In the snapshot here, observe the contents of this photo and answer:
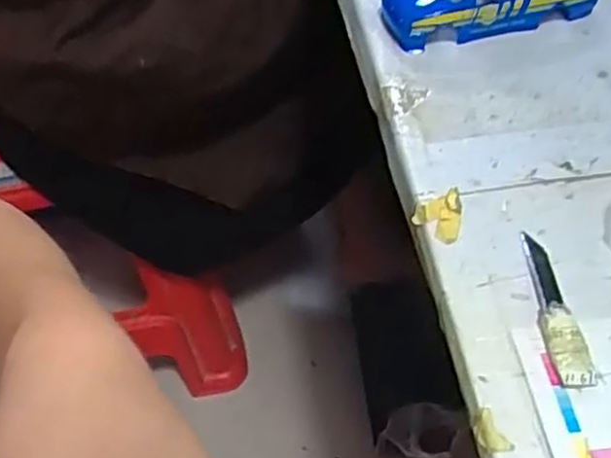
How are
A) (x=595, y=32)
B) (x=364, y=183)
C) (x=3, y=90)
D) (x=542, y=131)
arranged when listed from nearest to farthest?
(x=542, y=131) → (x=595, y=32) → (x=3, y=90) → (x=364, y=183)

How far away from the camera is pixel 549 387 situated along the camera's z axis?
28.9 cm

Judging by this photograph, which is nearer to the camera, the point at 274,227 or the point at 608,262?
the point at 608,262

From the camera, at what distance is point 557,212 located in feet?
1.170

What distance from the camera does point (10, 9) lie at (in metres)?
0.634

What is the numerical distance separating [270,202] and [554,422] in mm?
669

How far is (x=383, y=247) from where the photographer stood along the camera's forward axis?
1093 mm

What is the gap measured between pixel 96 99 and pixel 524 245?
470mm

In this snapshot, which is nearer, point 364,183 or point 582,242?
point 582,242

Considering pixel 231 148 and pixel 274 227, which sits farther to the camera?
pixel 274 227

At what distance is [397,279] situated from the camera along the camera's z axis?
1129mm

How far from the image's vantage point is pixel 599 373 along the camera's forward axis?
291 mm

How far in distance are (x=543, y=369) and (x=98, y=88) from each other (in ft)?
1.652

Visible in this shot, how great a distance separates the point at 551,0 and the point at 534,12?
1.3cm

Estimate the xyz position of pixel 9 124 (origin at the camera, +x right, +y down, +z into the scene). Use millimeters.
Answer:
(-338, -119, 850)

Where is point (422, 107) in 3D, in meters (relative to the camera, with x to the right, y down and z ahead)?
(0.067, -0.070, 0.416)

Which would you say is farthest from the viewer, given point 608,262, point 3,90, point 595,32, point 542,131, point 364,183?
point 364,183

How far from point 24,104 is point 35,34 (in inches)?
3.94

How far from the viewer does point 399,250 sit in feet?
3.571

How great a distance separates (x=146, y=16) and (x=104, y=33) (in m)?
0.055

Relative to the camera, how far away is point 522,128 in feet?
1.309

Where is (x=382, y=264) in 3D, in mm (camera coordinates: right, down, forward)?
(119, 54, 1123)

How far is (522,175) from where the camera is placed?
1.216 feet
